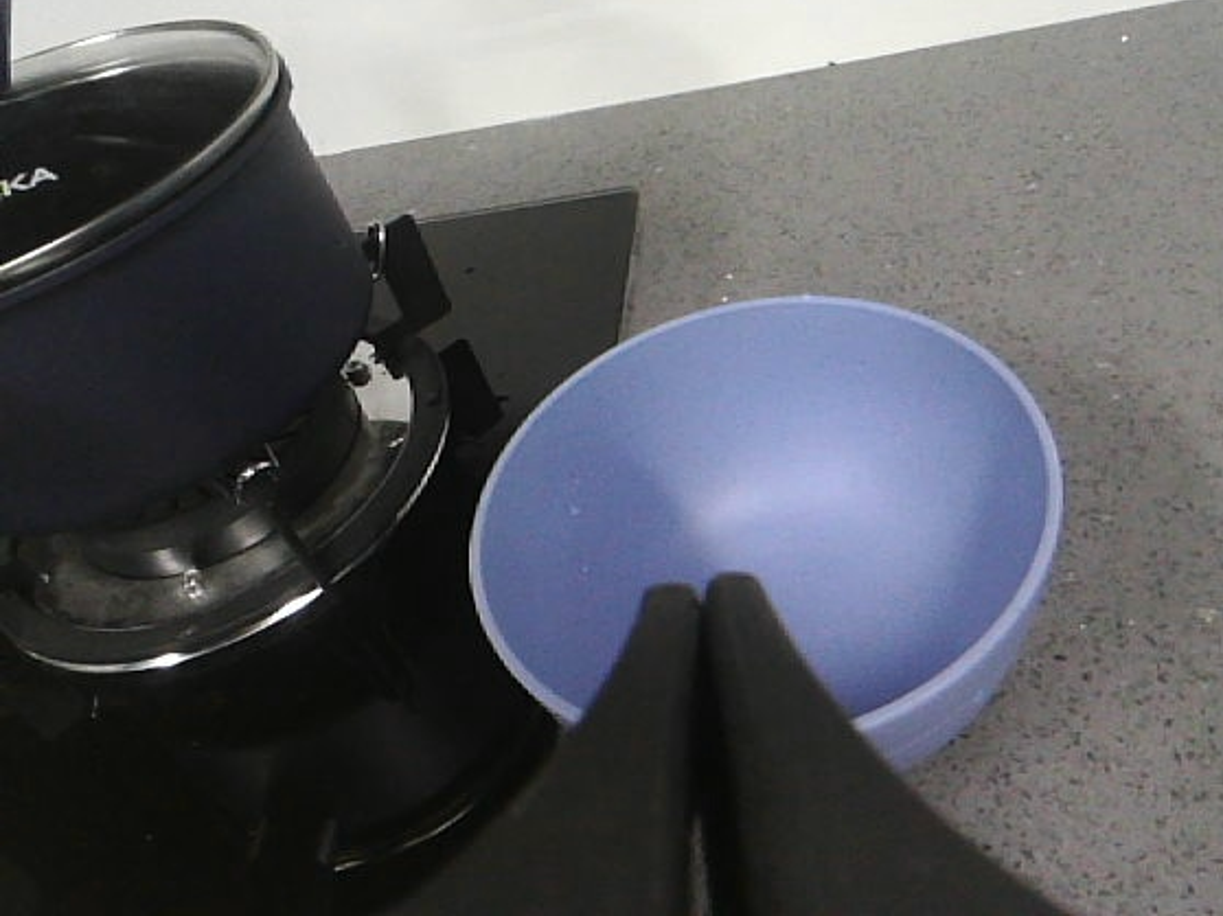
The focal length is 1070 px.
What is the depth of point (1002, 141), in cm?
50.4
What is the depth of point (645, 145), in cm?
57.1
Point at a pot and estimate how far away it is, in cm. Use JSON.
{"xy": [187, 275], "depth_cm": 30.0}
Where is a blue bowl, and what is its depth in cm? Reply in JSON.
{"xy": [840, 450], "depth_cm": 35.3}
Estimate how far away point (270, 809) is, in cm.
30.9
